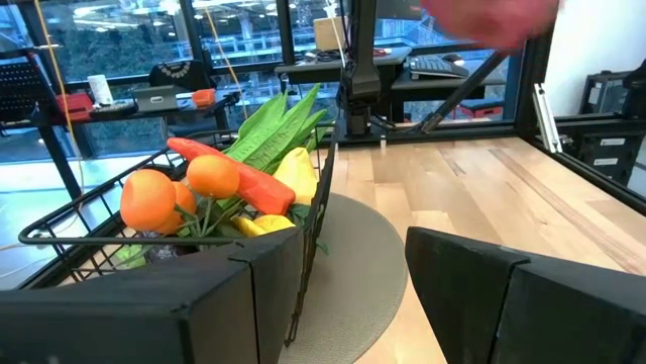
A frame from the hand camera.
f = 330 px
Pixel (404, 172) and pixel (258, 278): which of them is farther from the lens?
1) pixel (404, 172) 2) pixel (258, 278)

1)

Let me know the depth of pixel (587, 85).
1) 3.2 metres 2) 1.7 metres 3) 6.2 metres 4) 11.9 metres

1)

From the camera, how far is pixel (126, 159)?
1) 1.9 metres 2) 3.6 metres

2)

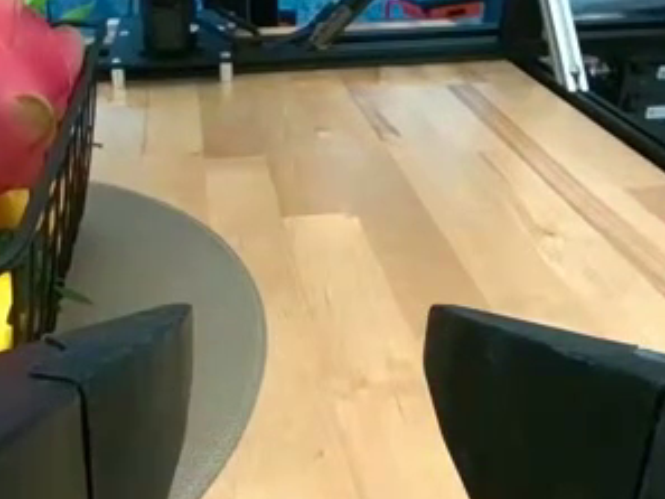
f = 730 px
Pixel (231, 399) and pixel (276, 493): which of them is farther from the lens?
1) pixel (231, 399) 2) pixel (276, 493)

1)

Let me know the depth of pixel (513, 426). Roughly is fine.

0.1 metres.

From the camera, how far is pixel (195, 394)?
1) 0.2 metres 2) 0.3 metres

2)

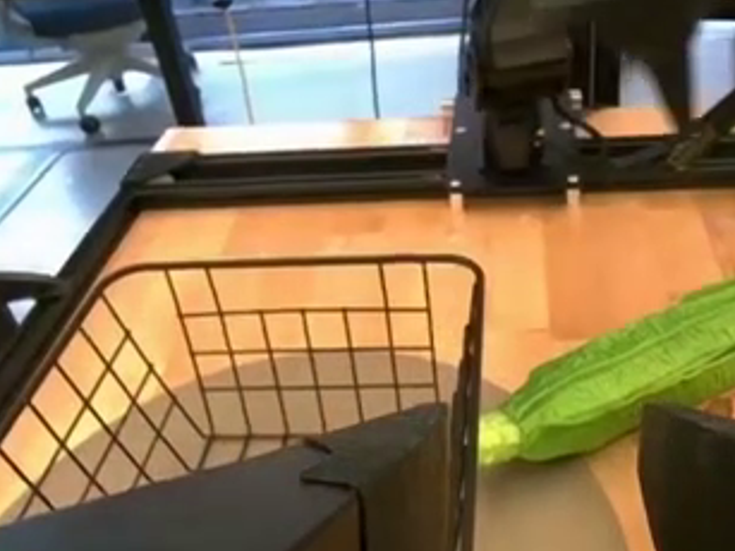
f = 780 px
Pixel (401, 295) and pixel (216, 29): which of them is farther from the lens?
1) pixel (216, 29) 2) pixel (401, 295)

1)

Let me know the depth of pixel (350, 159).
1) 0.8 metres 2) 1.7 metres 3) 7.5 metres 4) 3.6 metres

1)

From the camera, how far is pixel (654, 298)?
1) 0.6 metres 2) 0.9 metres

1)

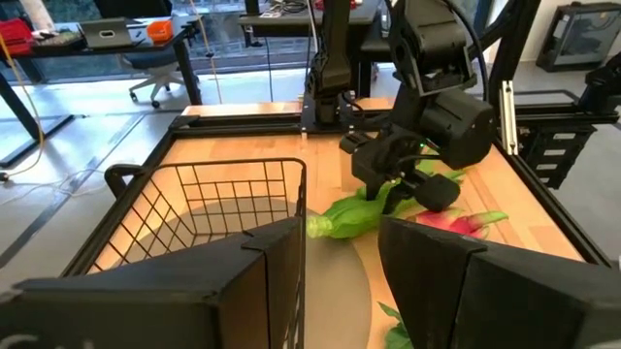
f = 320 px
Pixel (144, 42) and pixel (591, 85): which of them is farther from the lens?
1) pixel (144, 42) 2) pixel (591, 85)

1)

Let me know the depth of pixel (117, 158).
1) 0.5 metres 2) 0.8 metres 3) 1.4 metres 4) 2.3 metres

4)

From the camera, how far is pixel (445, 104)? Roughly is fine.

0.4 metres.

